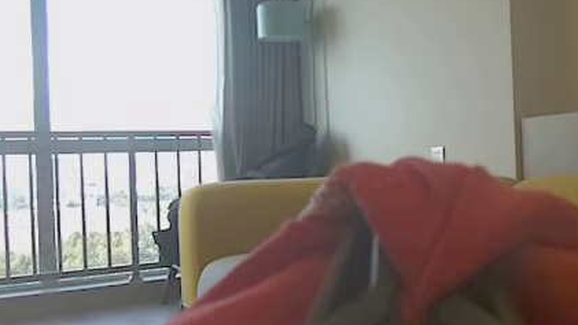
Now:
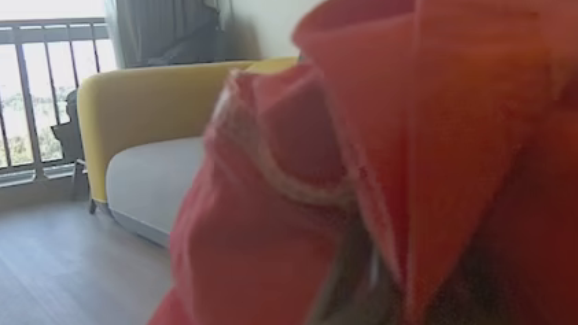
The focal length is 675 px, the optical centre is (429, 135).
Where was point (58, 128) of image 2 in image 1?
[158, 233]
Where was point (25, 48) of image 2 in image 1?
[137, 157]
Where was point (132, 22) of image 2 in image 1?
[236, 136]
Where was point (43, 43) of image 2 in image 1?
[153, 152]
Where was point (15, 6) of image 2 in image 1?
[132, 118]
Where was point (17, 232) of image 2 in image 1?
out of view
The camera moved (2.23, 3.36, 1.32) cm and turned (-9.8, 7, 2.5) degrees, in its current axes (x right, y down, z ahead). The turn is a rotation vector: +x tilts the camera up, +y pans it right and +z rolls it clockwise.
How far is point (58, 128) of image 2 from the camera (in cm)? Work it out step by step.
In image 1: (158, 233)
Lens distortion: small
With the camera's turn undone = (158, 233) rotated by (9.8, -7, -2.5) degrees = (63, 133)
Shift in x = 63 - 58 = 5 px, too small to triangulate
Estimated depth ≈ 310.5 cm
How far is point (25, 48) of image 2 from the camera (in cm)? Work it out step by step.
In image 1: (137, 157)
Lens distortion: small
With the camera's turn undone = (137, 157) rotated by (9.8, -7, -2.5) degrees = (29, 54)
Shift in y = 54 - 48 = 6 px, too small to triangulate
Estimated depth ≈ 341.0 cm
